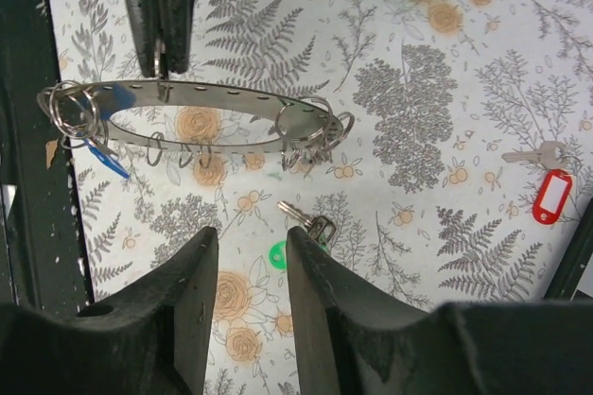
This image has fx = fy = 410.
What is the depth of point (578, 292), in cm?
31.1
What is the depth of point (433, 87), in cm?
35.6
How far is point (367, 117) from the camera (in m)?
0.354
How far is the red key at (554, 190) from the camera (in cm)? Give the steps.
Physical span ≈ 4.9 cm
Edges: (540, 223), (563, 170)
Span in pixels = √((563 − 540)² + (223 − 170)²) = 58 px
Depth = focal length × physical span ÷ span in pixels = 410 × 4.9 ÷ 58 = 34.6 cm
